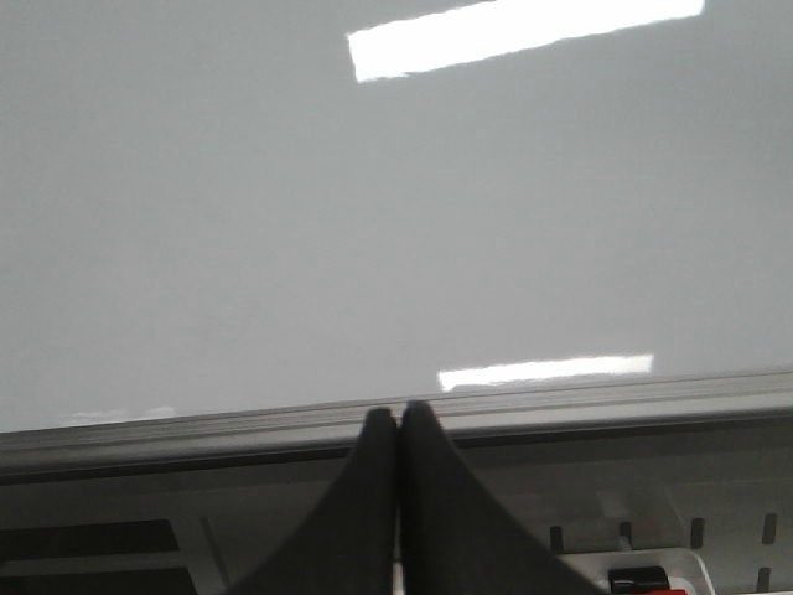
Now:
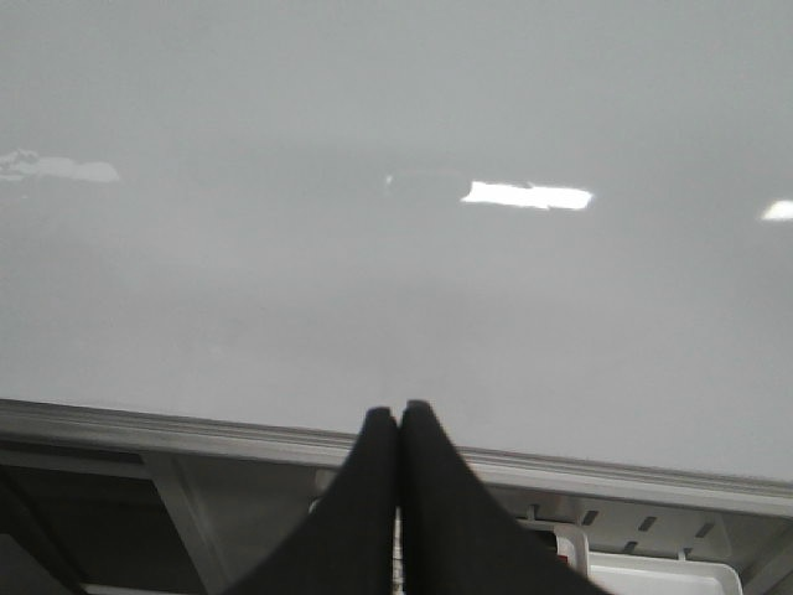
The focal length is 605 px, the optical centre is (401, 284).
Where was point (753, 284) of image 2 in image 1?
[766, 154]
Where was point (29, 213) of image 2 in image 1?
[56, 237]
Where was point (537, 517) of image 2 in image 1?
[634, 545]
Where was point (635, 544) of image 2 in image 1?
[768, 573]
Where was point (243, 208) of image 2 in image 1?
[251, 190]
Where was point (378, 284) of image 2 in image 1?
[387, 234]
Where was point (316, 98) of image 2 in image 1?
[307, 82]
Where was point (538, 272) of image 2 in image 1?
[543, 189]
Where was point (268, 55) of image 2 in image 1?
[262, 58]
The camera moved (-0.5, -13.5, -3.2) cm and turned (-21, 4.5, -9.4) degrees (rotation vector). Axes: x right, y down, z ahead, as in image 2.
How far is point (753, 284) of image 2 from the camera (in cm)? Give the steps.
Same point in image 1: (766, 154)
Lens distortion: small
With the camera's turn undone = (766, 154) rotated by (21, -4.5, 9.4) degrees = (785, -27)
Shift in y = -27 - 284 = -311 px
Pixels from centre = -27 - 284 = -311 px
Depth = (focal length × move down - pixels from centre × move ahead) / shift = (605 × (-13.5) - (-311) × (-3.2)) / (-311) = (-8167.5 - 995.2) / (-311) = -9162.7 / (-311) = 29.5 cm
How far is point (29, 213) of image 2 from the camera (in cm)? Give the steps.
Same point in image 1: (56, 237)
Lens distortion: small
With the camera's turn undone = (56, 237) rotated by (21, -4.5, 9.4) degrees = (-25, -87)
Shift in y = -87 - 213 = -300 px
Pixels from centre = -87 - 284 = -371 px
Depth = (focal length × move down - pixels from centre × move ahead) / shift = (605 × (-13.5) - (-371) × (-3.2)) / (-300) = (-8167.5 - 1187.2) / (-300) = -9354.7 / (-300) = 31.2 cm
